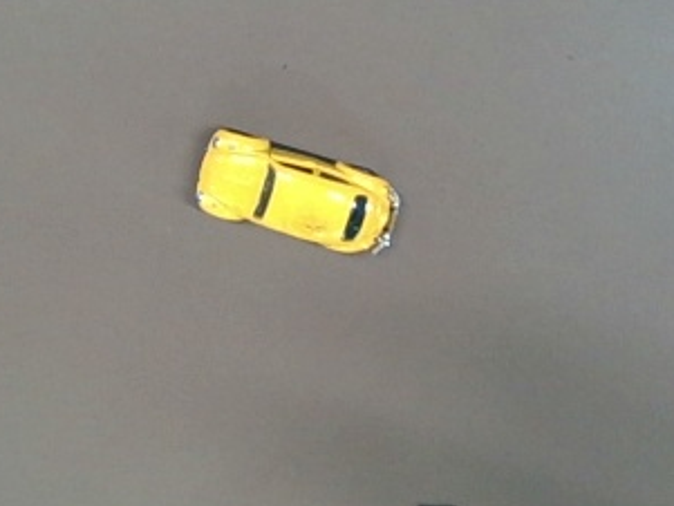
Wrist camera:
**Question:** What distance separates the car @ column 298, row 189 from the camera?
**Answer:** Around 455 mm.

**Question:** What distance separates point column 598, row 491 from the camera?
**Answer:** Around 550 mm.

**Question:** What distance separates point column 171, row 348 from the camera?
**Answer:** Around 513 mm.

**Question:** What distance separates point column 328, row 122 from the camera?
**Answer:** Around 481 mm.

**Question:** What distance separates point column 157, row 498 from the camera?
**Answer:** Around 539 mm.

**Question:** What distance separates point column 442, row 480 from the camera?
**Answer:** Around 543 mm.

